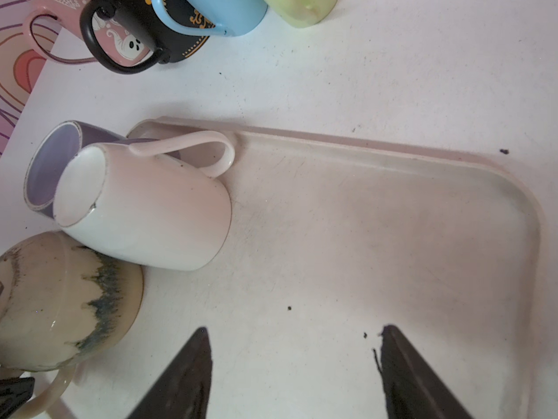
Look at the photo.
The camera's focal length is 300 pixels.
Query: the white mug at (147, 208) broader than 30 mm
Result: yes
